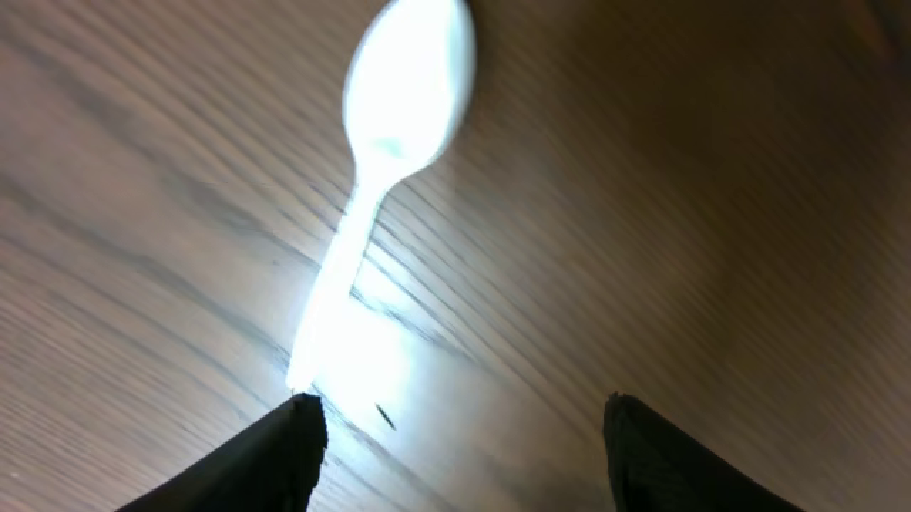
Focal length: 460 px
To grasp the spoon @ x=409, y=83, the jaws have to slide left.
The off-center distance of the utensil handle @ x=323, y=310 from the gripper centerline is 5.6 cm to the left.
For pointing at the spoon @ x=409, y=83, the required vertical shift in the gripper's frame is up.
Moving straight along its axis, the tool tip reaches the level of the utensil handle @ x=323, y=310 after 9.3 cm.
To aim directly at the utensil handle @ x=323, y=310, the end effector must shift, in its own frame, down.
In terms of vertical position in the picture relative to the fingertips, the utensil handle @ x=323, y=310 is further up.
